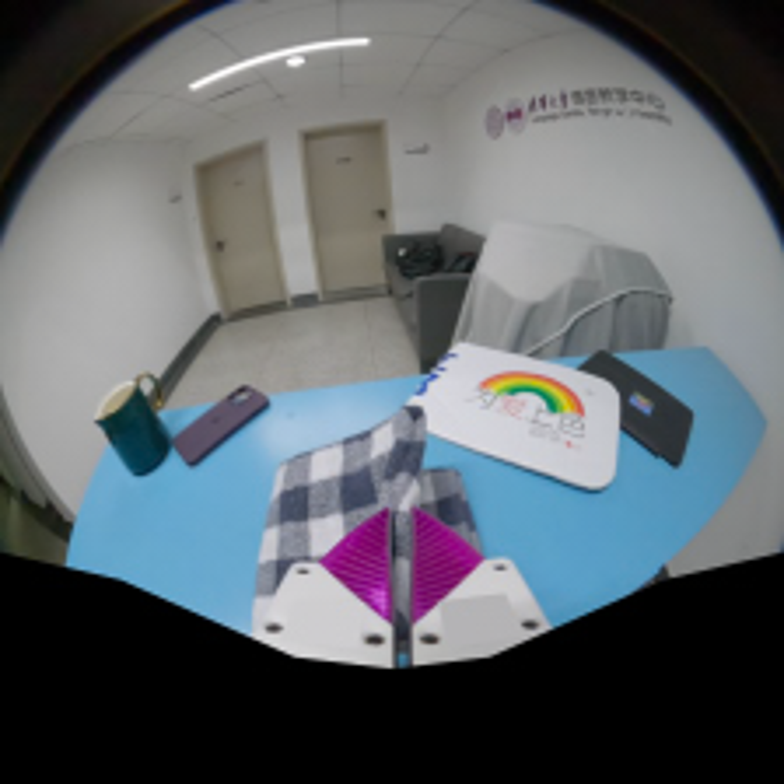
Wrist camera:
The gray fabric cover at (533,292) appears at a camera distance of 0.715 metres.
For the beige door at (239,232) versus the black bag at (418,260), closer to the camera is the black bag.
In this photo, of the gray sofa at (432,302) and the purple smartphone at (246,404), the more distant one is the gray sofa.
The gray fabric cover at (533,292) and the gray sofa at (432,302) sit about 0.991 metres from each other.
